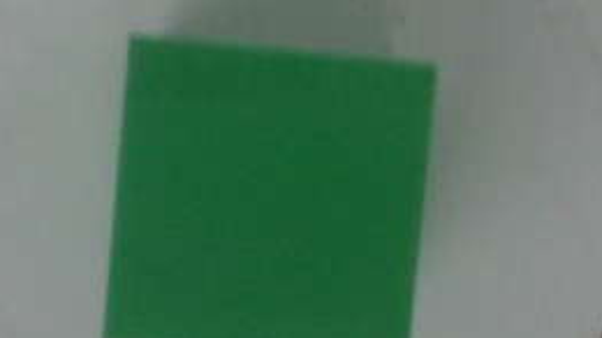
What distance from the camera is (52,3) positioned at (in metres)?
0.210

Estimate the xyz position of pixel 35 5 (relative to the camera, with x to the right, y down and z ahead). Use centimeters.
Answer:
(-5.4, -3.3, 21.0)

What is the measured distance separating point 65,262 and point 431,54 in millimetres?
87

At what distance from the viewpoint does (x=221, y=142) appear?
17.0 centimetres

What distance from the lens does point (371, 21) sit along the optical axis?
0.215m

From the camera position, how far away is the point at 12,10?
8.24 inches

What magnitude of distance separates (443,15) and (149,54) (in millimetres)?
73

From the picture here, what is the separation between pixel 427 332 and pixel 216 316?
0.064 m

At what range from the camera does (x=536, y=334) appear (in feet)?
0.728

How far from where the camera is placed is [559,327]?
222mm

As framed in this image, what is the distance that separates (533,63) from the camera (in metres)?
0.218

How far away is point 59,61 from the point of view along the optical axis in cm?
21.1

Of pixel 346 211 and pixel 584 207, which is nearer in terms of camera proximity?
pixel 346 211

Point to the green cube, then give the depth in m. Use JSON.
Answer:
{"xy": [274, 204], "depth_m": 0.171}

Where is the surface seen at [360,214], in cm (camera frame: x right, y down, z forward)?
(1.0, 0.7, 17.3)

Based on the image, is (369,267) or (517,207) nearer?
(369,267)

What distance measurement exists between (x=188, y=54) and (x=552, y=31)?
0.086 meters
